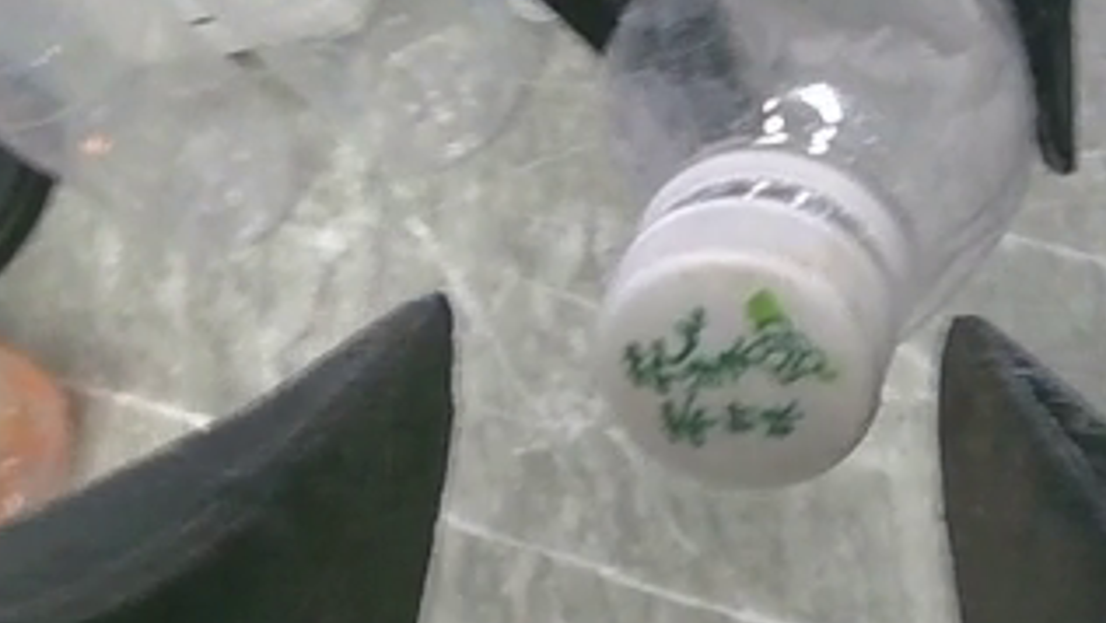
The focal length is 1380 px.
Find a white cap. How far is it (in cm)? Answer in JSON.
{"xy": [750, 313], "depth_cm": 13.3}
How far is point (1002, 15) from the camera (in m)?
0.18
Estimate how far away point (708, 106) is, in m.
0.17
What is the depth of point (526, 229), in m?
0.44
